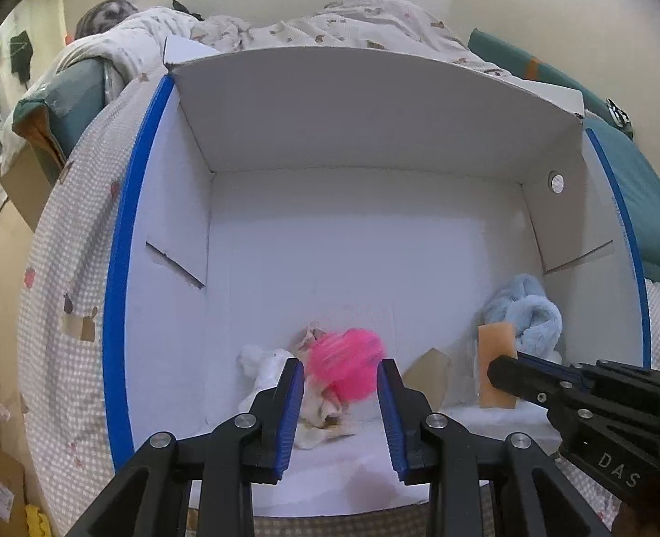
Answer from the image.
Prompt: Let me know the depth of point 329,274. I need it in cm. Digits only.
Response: 22.5

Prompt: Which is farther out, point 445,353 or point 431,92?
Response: point 445,353

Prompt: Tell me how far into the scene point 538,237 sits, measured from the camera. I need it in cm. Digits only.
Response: 25.0

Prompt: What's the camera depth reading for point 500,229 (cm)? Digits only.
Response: 25.2

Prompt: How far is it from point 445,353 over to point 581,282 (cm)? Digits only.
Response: 15.5

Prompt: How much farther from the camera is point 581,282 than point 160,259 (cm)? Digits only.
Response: 5.1

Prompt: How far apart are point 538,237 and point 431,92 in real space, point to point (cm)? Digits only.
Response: 19.6

